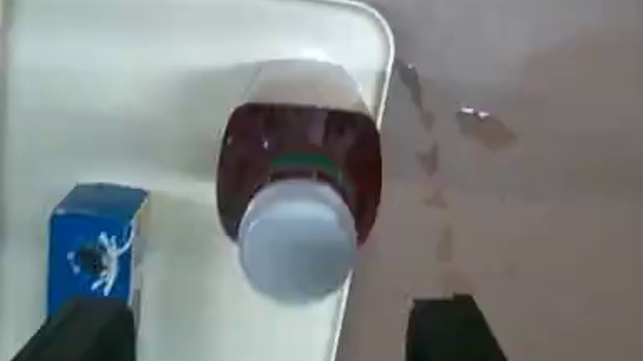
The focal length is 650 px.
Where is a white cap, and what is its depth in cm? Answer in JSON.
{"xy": [298, 228], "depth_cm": 21.3}
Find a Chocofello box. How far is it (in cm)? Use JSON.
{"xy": [94, 243], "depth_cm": 40.4}
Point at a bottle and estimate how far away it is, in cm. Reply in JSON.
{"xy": [298, 184], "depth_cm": 22.2}
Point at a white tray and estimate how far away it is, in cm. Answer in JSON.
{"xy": [124, 61], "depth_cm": 44.5}
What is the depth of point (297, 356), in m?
0.488
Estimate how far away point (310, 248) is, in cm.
21.4
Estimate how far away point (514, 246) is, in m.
0.477
